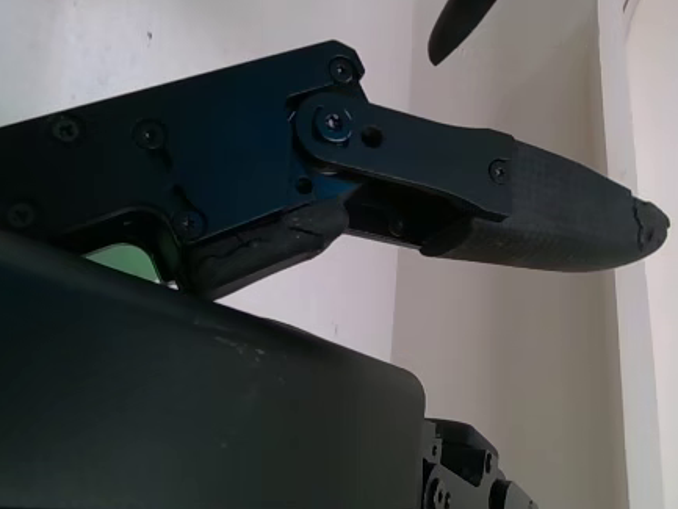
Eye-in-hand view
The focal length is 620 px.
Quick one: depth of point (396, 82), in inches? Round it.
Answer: Somewhere near 30 in.
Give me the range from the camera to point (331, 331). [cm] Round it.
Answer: Looks like 49 cm.
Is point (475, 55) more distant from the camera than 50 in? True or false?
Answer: False.
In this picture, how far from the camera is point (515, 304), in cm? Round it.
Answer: Somewhere near 64 cm.
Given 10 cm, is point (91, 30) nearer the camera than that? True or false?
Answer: False.
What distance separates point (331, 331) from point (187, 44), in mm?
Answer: Approximately 259 mm.
